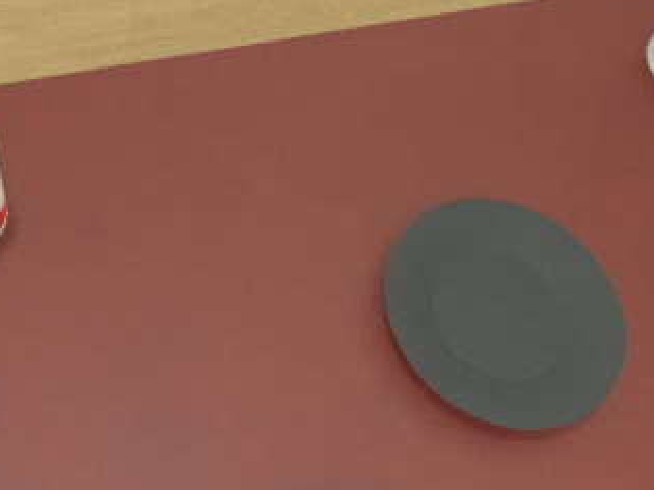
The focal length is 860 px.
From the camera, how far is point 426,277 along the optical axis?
0.656 m

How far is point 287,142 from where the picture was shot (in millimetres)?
701

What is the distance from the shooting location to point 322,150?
0.704 metres

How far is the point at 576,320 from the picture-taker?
66.5 cm

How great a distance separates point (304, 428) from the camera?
1.929 ft
